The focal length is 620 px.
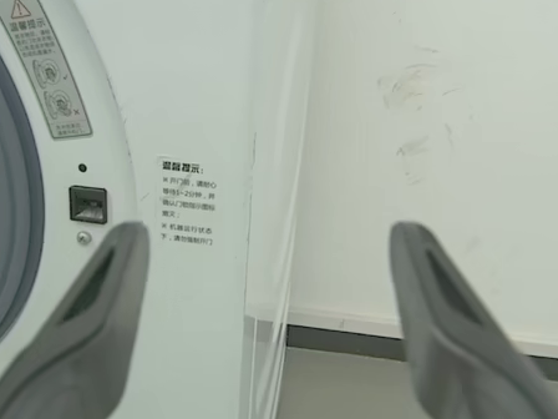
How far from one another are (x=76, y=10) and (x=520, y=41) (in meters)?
0.725

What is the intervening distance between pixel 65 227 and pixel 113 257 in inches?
11.61

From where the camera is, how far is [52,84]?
0.341 meters

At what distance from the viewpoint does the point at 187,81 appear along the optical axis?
0.312 meters

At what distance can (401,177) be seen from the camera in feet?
3.183

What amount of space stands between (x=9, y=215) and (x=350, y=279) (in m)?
0.742

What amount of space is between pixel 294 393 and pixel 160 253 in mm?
694

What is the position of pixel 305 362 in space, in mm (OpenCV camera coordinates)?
(45, 263, 1063)

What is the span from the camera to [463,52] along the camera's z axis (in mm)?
891

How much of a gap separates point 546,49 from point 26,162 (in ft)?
2.493

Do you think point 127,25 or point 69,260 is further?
point 69,260

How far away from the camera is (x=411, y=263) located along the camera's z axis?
0.332 ft

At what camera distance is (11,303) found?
1.315ft

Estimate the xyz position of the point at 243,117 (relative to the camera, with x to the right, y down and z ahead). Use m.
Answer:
(-0.019, -0.047, 0.316)

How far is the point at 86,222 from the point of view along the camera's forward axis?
1.210 ft

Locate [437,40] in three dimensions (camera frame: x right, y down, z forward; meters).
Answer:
(0.228, -0.244, 0.892)

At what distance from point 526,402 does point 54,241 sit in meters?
0.348

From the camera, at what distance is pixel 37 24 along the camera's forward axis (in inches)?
12.97

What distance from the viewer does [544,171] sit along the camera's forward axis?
0.932 m
